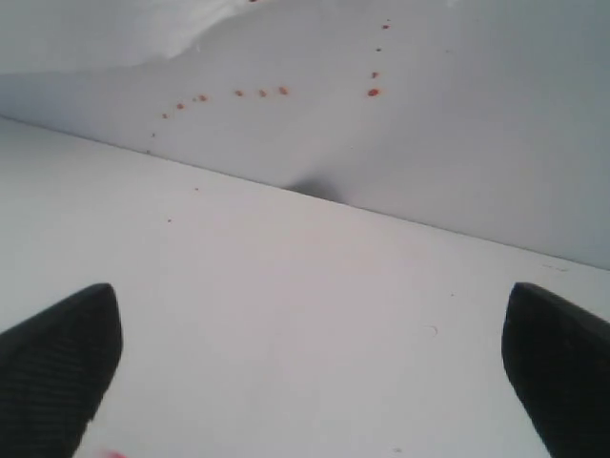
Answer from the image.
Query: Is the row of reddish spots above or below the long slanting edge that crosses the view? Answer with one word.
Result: Above
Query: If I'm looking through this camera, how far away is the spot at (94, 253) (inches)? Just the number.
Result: 16.7
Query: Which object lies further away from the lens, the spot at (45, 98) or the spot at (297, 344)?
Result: spot at (45, 98)
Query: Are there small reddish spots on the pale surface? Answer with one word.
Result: Yes
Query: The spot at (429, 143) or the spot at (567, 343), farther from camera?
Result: spot at (429, 143)
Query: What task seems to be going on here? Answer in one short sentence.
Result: The task isn't clear, as the view shows only a gripper facing a mostly bare white surface.
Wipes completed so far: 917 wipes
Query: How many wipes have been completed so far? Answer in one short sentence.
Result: So far, 917 wipes have been completed.
